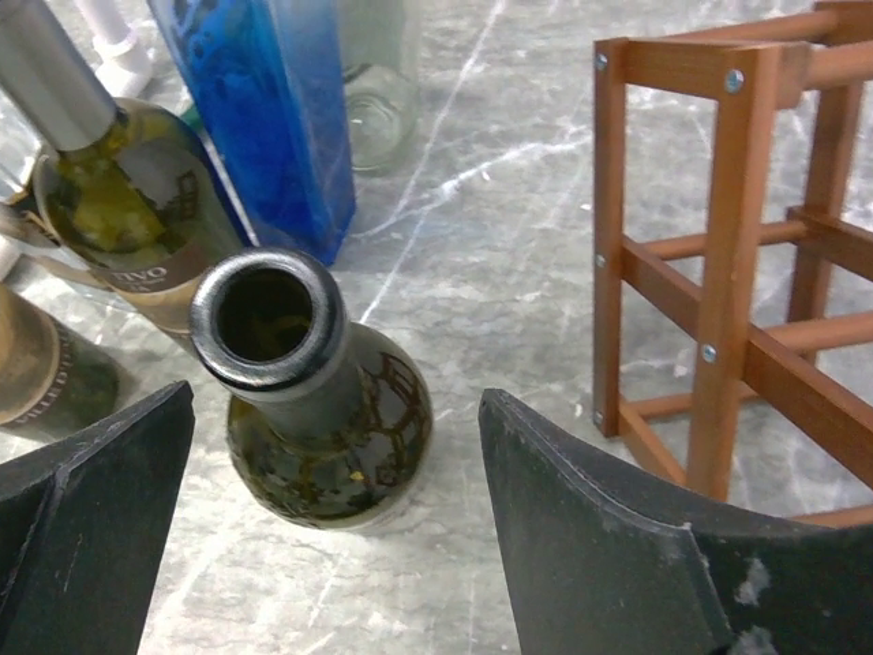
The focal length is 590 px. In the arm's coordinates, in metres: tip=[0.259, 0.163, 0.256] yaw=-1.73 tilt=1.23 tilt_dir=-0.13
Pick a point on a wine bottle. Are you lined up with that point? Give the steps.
Wine bottle: pixel (138, 212)
Spot straight below the gripper: (333, 399)
Gap right in the picture ≈ -0.085 m
Gap up in the picture ≈ 0.090 m
Picture right, in the arm's axes = (cos(yaw), sin(yaw)) = (cos(-1.73), sin(-1.73)) = (-0.159, -0.987)
Picture up, in the arm's axes = (-sin(yaw), cos(yaw)) = (0.987, -0.159)
Move = gap right · picture right + gap up · picture up = -0.085 · (-0.159, -0.987) + 0.090 · (0.987, -0.159) = (0.102, 0.070) m
Goal = tip + move = (0.259, 0.163) + (0.102, 0.070) = (0.361, 0.233) m
Length of the move = √(0.102² + 0.070²) = 0.124 m
Lined up (within 0.02 m)? 0.124 ≥ 0.02, so no
